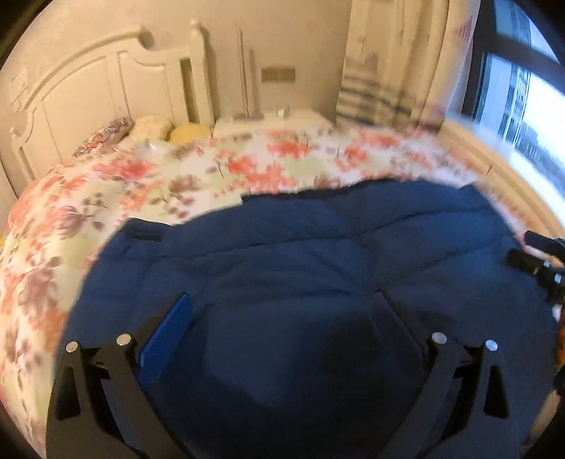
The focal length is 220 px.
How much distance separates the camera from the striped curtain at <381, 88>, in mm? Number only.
698
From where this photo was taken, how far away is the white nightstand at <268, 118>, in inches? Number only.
36.8
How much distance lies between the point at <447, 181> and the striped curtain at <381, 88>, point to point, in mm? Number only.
639
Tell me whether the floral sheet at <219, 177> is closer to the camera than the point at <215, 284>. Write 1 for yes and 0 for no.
0
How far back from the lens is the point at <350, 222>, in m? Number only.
0.170
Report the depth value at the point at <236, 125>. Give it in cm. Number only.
89.5
